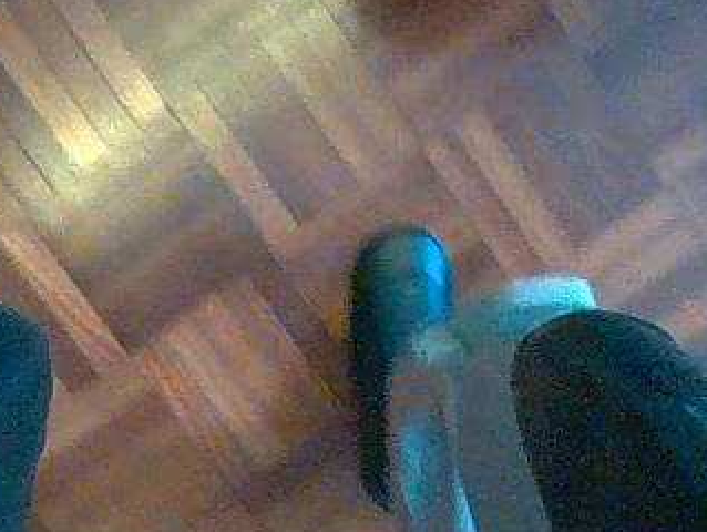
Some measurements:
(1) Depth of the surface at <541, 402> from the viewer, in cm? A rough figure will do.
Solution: Its depth is about 10 cm.
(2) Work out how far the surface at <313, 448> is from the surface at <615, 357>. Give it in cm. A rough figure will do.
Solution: Best guess: 58 cm.
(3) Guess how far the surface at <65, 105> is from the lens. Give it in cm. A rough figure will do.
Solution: Approximately 62 cm.
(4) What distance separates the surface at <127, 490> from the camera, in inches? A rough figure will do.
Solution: Roughly 25 in from the viewpoint.
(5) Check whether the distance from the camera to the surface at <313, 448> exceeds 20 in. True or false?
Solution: True.
